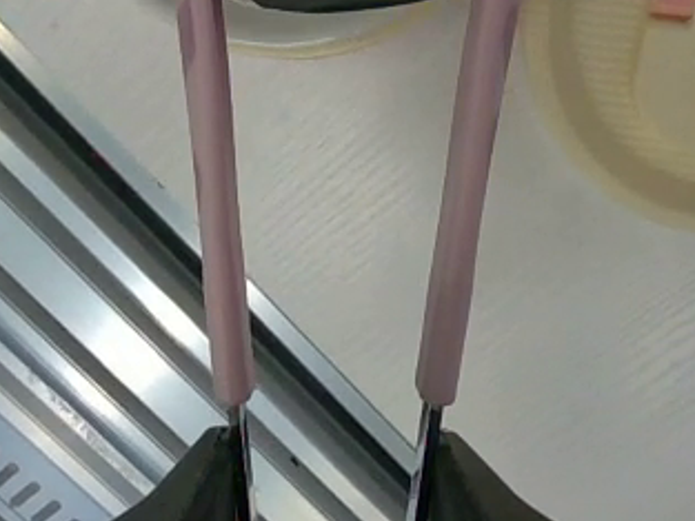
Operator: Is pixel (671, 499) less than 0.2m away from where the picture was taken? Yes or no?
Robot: no
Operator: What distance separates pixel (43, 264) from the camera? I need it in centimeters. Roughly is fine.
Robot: 30cm
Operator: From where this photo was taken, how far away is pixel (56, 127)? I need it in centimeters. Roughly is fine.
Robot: 28cm
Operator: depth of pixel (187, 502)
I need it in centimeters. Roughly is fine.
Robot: 10cm
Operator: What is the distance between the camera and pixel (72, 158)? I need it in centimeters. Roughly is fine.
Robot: 28cm
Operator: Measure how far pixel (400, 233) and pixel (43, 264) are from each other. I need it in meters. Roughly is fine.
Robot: 0.12m
